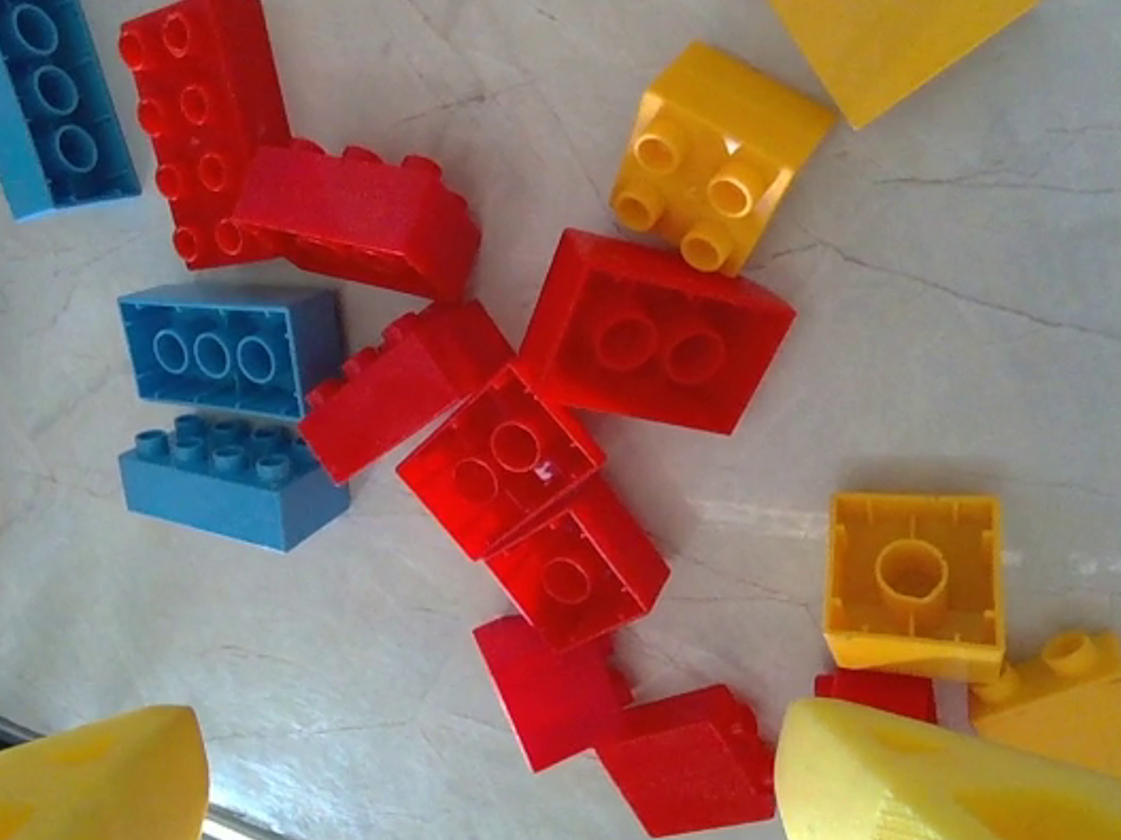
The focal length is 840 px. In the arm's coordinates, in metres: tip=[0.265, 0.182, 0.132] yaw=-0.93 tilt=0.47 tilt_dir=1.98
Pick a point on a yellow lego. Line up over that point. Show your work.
Yellow lego: at (724, 137)
Where the gripper would land: (704, 435)
Error right in the picture ≈ 0.002 m
Error up in the picture ≈ 0.062 m
Picture right, in the arm's axes = (cos(yaw), sin(yaw)) = (cos(-0.93), sin(-0.93)) = (0.598, -0.802)
Picture up, in the arm's axes = (-sin(yaw), cos(yaw)) = (0.802, 0.598)
Move = error right × picture right + error up × picture up = 0.002 × (0.598, -0.802) + 0.062 × (0.802, 0.598) = (0.051, 0.035) m
Goal = tip + move = (0.265, 0.182) + (0.051, 0.035) = (0.316, 0.217) m
Distance to move = √(0.051² + 0.035²) = 0.062 m
Lined up before the move (within 0.02 m)? 0.062 ≥ 0.02, so no
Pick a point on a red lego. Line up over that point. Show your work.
Red lego: at (639, 334)
Where the gripper would land: (704, 435)
Error right in the picture ≈ -0.013 m
Error up in the picture ≈ 0.023 m
Picture right, in the arm's axes = (cos(yaw), sin(yaw)) = (cos(-0.93), sin(-0.93)) = (0.598, -0.802)
Picture up, in the arm's axes = (-sin(yaw), cos(yaw)) = (0.802, 0.598)
Move = error right × picture right + error up × picture up = -0.013 × (0.598, -0.802) + 0.023 × (0.802, 0.598) = (0.011, 0.024) m
Goal = tip + move = (0.265, 0.182) + (0.011, 0.024) = (0.276, 0.206) m
Distance to move = √(0.011² + 0.024²) = 0.026 m
Lined up before the move (within 0.02 m)? 0.026 ≥ 0.02, so no
